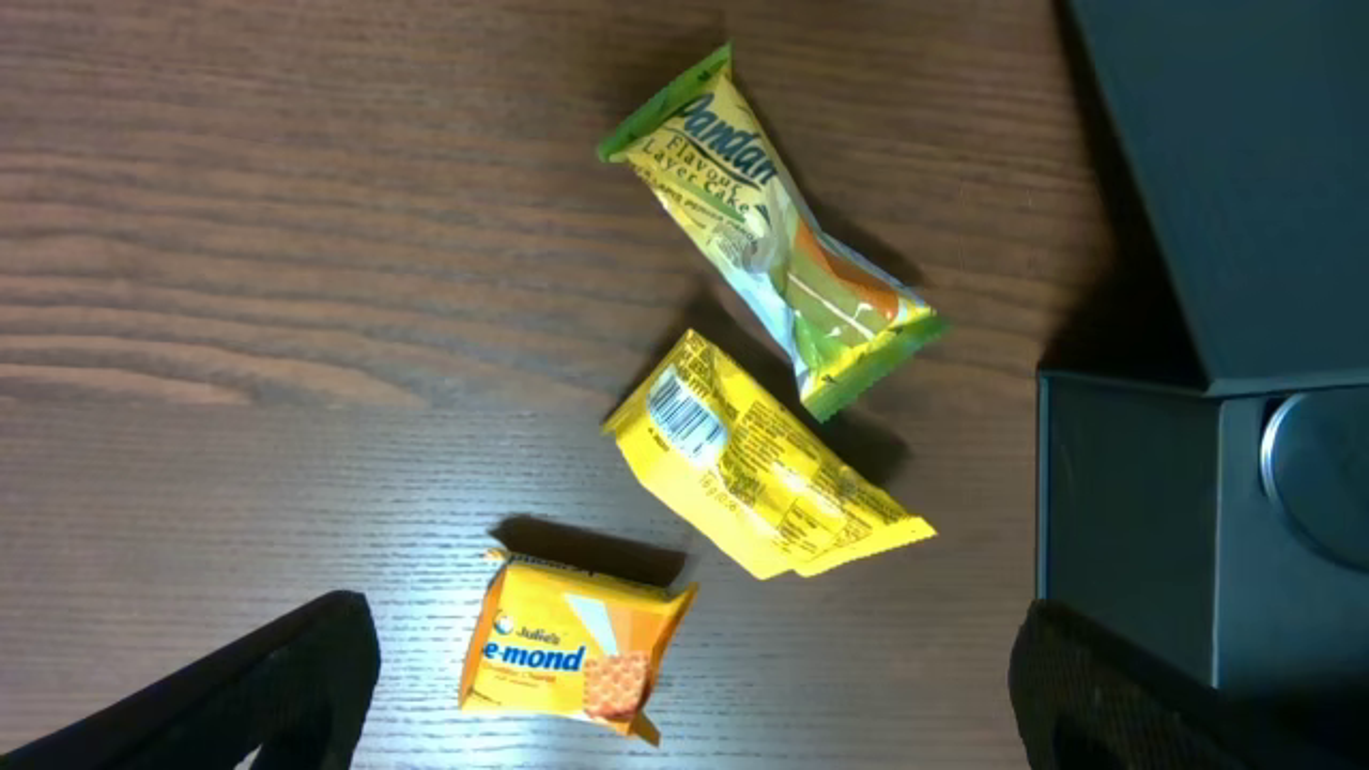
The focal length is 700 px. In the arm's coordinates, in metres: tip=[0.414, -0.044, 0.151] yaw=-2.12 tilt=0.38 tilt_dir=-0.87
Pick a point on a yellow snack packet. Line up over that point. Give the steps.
Yellow snack packet: at (724, 456)
Going straight down, the gripper lands at: (635, 447)
Error right in the image ~ 0.028 m
Error up in the image ~ -0.002 m
Image right, in the arm's axes = (cos(yaw), sin(yaw)) = (cos(-2.12), sin(-2.12)) = (-0.522, -0.853)
Image up, in the arm's axes = (-sin(yaw), cos(yaw)) = (0.853, -0.522)
Move = error right * image right + error up * image up = 0.028 * (-0.522, -0.853) + (-0.002) * (0.853, -0.522) = (-0.016, -0.023) m
New position = tip + move = (0.414, -0.044) + (-0.016, -0.023) = (0.398, -0.067) m
Length of the move = sqrt((-0.016)**2 + (-0.023)**2) = 0.028 m
Lined up before moving (within 0.02 m)? 0.028 >= 0.02, so no
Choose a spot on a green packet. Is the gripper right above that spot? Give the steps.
Green packet: at (843, 317)
Going straight down, the gripper lands at: (635, 447)
Error right in the image ~ 0.066 m
Error up in the image ~ 0.044 m
Image right, in the arm's axes = (cos(yaw), sin(yaw)) = (cos(-2.12), sin(-2.12)) = (-0.522, -0.853)
Image up, in the arm's axes = (-sin(yaw), cos(yaw)) = (0.853, -0.522)
Move = error right * image right + error up * image up = 0.066 * (-0.522, -0.853) + 0.044 * (0.853, -0.522) = (0.003, -0.079) m
New position = tip + move = (0.414, -0.044) + (0.003, -0.079) = (0.417, -0.123) m
Length of the move = sqrt(0.003**2 + (-0.079)**2) = 0.079 m
Lined up (within 0.02 m)? 0.079 >= 0.02, so no
